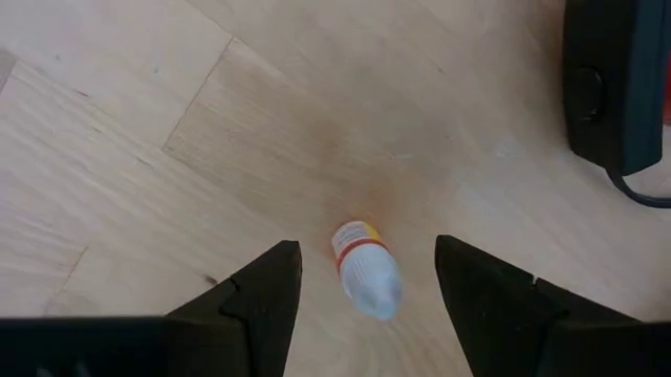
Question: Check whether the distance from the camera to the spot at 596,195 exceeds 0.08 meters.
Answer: yep

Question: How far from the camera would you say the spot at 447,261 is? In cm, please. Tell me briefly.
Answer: The estimated depth of the spot at 447,261 from the camera is 9.7 centimeters.

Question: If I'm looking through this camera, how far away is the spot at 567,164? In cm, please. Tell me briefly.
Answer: In camera coordinates, the spot at 567,164 has a depth of 14.0 centimeters.

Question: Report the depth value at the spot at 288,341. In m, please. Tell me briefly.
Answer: The spot at 288,341 sits 0.089 meters from the camera.

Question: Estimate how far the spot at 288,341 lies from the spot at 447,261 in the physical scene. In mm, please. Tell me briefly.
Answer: The spot at 288,341 lies at a distance from the spot at 447,261 of about 49 millimeters.

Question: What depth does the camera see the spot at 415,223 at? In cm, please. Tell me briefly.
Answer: The spot at 415,223 is at a depth of 13.9 centimeters.

